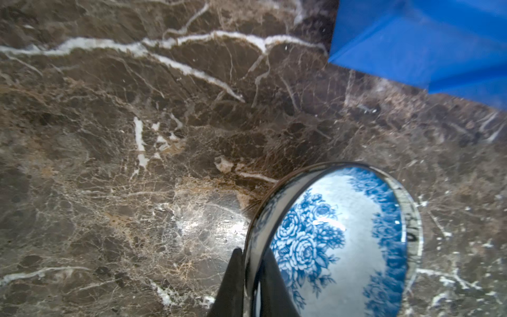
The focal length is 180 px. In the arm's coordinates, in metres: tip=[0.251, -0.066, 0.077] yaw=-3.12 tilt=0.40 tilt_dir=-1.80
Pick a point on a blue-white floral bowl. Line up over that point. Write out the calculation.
Blue-white floral bowl: pixel (330, 223)
Where the gripper would land: (249, 261)
Offset right in the picture: about 0.069 m
Offset up in the picture: about -0.001 m
Picture right, in the arm's axes = (cos(yaw), sin(yaw)) = (cos(-3.12), sin(-3.12)) = (-1.000, -0.022)
Picture up, in the arm's axes = (-sin(yaw), cos(yaw)) = (0.022, -1.000)
Move = offset right * picture right + offset up * picture up = 0.069 * (-1.000, -0.022) + (-0.001) * (0.022, -1.000) = (-0.069, -0.001) m
Target = tip + move = (0.251, -0.066) + (-0.069, -0.001) = (0.182, -0.067) m
Distance to move = sqrt((-0.069)^2 + (-0.001)^2) = 0.069 m
Lined up to begin with (within 0.02 m)? 0.069 >= 0.02, so no
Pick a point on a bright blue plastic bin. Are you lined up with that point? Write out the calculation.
Bright blue plastic bin: pixel (433, 45)
Where the gripper would land: (249, 261)
Offset right in the picture: about 0.109 m
Offset up in the picture: about 0.112 m
Picture right, in the arm's axes = (cos(yaw), sin(yaw)) = (cos(-3.12), sin(-3.12)) = (-1.000, -0.022)
Picture up, in the arm's axes = (-sin(yaw), cos(yaw)) = (0.022, -1.000)
Move = offset right * picture right + offset up * picture up = 0.109 * (-1.000, -0.022) + 0.112 * (0.022, -1.000) = (-0.107, -0.114) m
Target = tip + move = (0.251, -0.066) + (-0.107, -0.114) = (0.144, -0.180) m
Distance to move = sqrt((-0.107)^2 + (-0.114)^2) = 0.156 m
Lined up (within 0.02 m)? 0.156 >= 0.02, so no
